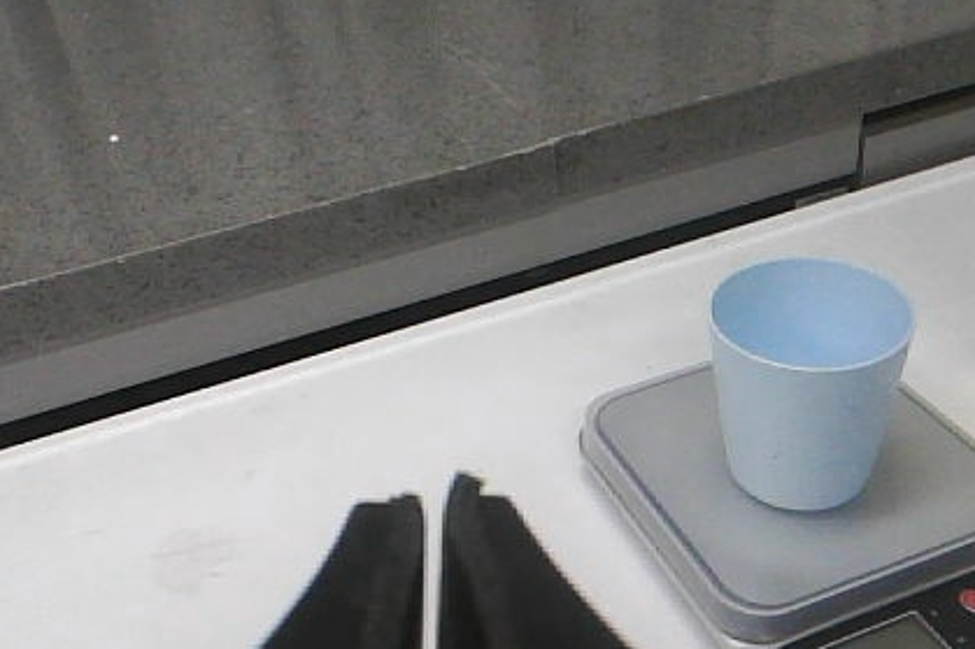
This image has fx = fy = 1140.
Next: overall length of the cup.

around 10.1cm

